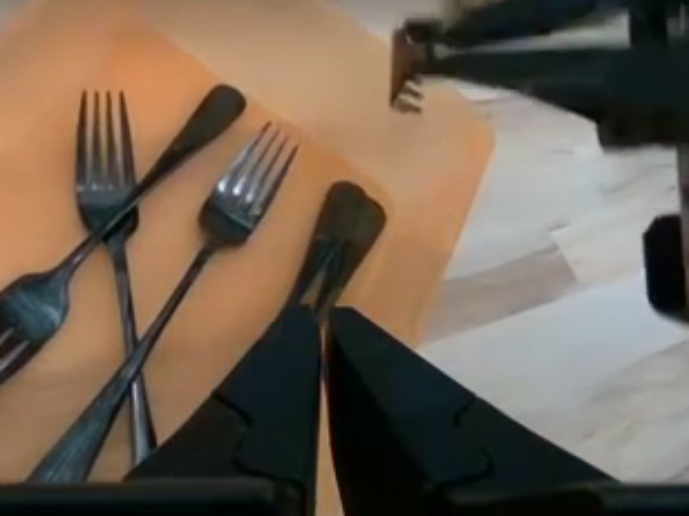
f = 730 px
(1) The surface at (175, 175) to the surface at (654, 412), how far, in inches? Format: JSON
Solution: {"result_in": 10.7}
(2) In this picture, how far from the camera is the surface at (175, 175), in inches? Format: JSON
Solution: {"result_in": 12.9}
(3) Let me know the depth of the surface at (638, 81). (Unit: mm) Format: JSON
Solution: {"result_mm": 213}
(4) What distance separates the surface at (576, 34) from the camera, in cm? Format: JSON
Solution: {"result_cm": 23.0}
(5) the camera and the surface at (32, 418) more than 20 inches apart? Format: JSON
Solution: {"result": false}
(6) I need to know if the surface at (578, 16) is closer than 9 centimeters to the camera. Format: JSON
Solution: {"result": false}
